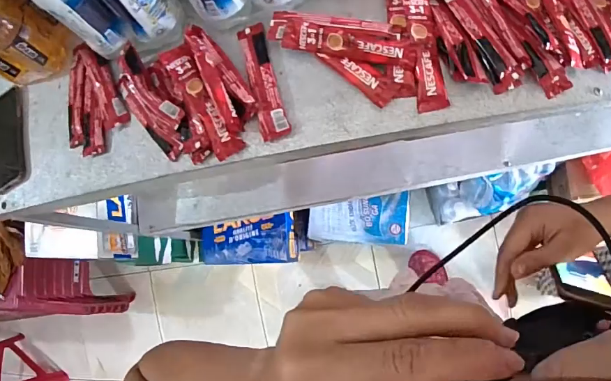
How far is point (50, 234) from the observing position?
810 millimetres

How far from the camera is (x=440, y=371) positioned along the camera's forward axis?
0.124 metres

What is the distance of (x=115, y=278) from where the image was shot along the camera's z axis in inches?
58.77

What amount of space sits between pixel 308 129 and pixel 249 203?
46.0cm

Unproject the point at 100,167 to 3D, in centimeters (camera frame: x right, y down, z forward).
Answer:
(-25.3, -2.5, 47.8)

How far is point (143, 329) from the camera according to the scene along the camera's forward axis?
4.964 ft

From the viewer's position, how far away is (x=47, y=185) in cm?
48.2

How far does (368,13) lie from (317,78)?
0.332ft

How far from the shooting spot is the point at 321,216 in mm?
1186

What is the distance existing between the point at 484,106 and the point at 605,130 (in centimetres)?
58.0

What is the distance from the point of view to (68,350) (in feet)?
5.214

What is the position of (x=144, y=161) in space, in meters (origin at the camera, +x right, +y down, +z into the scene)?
(-0.187, -0.031, 0.468)

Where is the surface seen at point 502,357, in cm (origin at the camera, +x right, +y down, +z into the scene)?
(6.3, 5.8, 12.5)

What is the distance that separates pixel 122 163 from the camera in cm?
47.0

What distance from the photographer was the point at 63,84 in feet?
1.655
